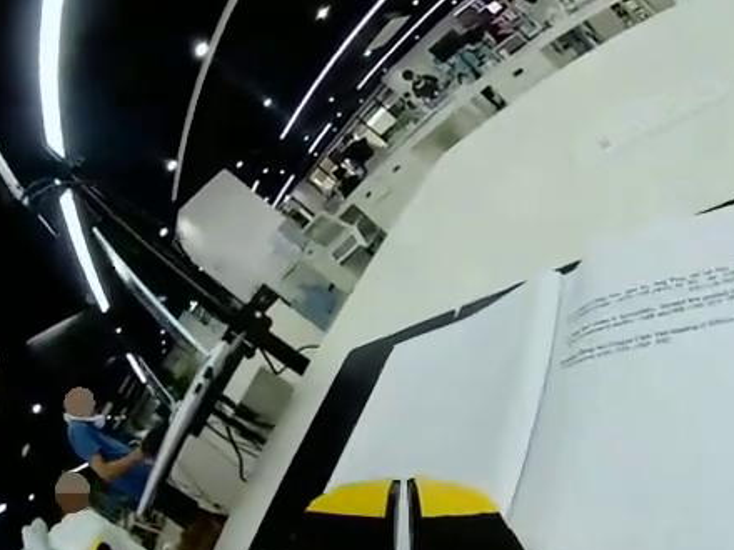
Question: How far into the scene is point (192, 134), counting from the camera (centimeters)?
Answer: Looks like 362.3 cm.

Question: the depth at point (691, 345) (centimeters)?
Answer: 8.8 cm or so.

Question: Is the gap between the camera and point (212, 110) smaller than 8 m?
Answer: Yep.

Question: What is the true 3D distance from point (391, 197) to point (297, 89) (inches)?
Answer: roughly 127.2 in

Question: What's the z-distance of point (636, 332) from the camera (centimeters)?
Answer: 11.6 cm or so.

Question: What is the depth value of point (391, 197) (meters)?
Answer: Depth: 2.682 m.

